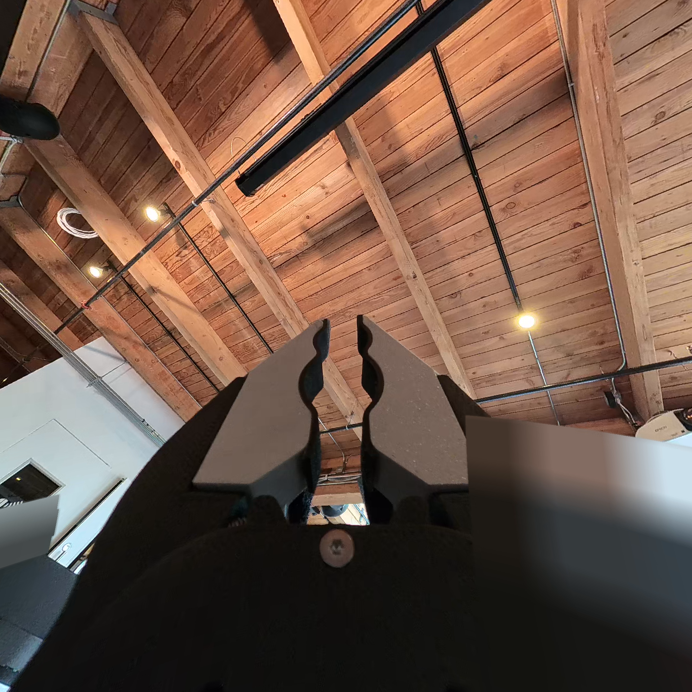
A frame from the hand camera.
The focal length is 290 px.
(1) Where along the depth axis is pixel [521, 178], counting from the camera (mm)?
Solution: 1914
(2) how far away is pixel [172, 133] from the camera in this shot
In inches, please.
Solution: 89
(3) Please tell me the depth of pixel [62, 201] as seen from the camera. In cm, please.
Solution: 315
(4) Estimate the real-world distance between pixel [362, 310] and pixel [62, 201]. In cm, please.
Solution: 347
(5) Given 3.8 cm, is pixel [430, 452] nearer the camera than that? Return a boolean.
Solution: false
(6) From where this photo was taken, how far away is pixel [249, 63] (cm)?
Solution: 203
